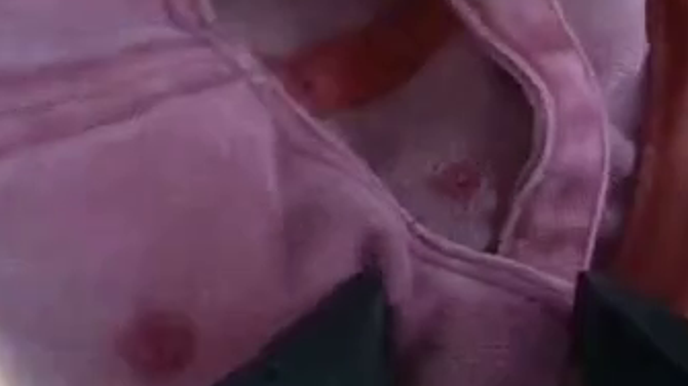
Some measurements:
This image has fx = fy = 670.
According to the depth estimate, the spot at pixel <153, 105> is 13.4 cm from the camera.
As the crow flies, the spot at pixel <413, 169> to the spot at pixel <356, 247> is 1.8 cm.
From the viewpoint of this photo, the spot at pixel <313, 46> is 13.4 cm away.
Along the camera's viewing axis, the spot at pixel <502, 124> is 12.2 cm out.
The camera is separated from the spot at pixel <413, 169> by 12.6 cm.
